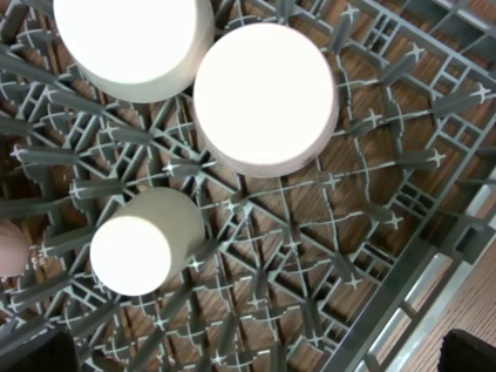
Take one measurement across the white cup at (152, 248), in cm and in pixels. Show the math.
True span ≈ 6.0 cm
Edges: (119, 210), (175, 274)
Apparent span = √((175 − 119)² + (274 − 210)²) = 85 px
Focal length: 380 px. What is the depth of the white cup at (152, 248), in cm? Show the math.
Depth = focal length × true span ÷ apparent span = 380 × 6.0 ÷ 85 = 26.8 cm
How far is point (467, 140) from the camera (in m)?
0.34
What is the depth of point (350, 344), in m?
0.35
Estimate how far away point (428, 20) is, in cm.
31.6
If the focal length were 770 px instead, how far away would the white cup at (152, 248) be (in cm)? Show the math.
Depth = focal length × true span ÷ apparent span = 770 × 6.0 ÷ 85 = 54.4 cm
